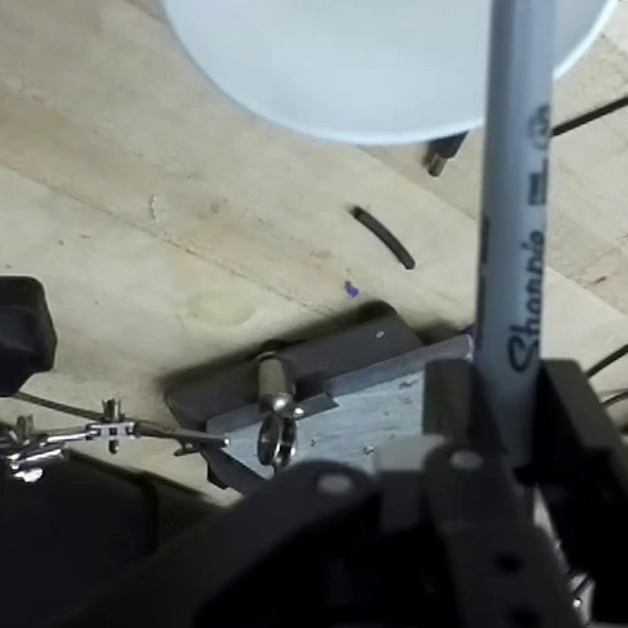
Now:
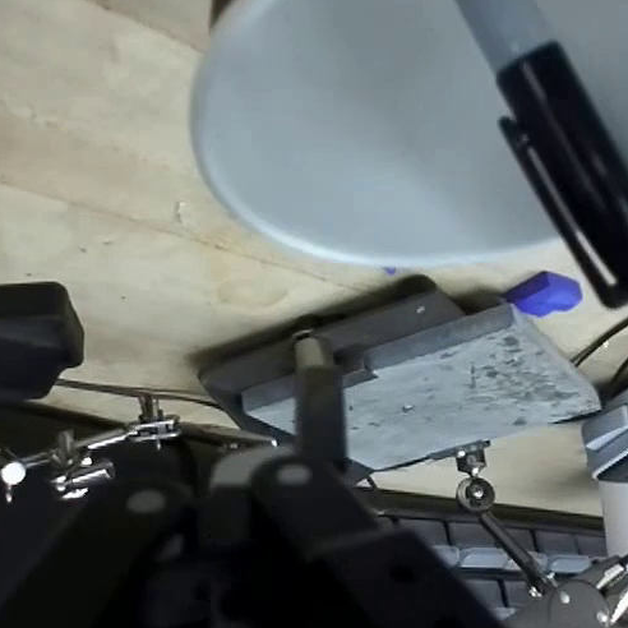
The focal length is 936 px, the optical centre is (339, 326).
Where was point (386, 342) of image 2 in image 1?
[347, 372]
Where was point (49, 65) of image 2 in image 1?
[39, 35]
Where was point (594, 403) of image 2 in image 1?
hidden
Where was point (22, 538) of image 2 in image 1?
out of view
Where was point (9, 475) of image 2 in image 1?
out of view
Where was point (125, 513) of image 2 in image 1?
on the gripper
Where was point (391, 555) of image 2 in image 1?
on the gripper
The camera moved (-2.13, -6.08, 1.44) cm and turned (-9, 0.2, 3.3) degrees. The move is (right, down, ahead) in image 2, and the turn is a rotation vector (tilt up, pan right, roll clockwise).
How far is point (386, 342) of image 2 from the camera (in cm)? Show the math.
Same point in image 1: (347, 372)
Lens distortion: small
Corrected for the turn = (347, 372) rotated by (9, -0.2, -3.3) degrees = (342, 224)
Disparity in y = 224 - 342 = -118 px
Pixels from centre = 224 - 326 = -102 px
Depth = (focal length * move down - pixels from centre * move ahead) / disparity = (936 * (-6.08) - (-102) * 1.44) / (-118) = (-5690.88 - (-146.88)) / (-118) = -5544 / (-118) = 47.0 cm
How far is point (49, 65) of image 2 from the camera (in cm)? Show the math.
Same point in image 1: (39, 35)
Lens distortion: small
Corrected for the turn = (39, 35) rotated by (9, -0.2, -3.3) degrees = (-5, -117)
Disparity in y = -117 - 65 = -182 px
Pixels from centre = -117 - 326 = -443 px
Depth = (focal length * move down - pixels from centre * move ahead) / disparity = (936 * (-6.08) - (-443) * 1.44) / (-182) = (-5690.88 - (-637.92)) / (-182) = -5052.96 / (-182) = 27.8 cm
